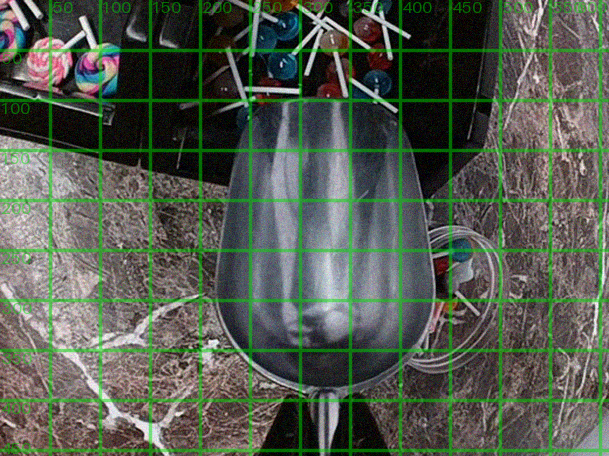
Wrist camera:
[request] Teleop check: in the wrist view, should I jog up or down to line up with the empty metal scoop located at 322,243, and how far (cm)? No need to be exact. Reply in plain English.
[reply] Measured in the wrist cam image, the empty metal scoop located at 322,243's vertical distance from the end effector's aim line is 4 cm up.
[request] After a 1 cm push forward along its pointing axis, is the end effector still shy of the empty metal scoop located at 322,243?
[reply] Yes.
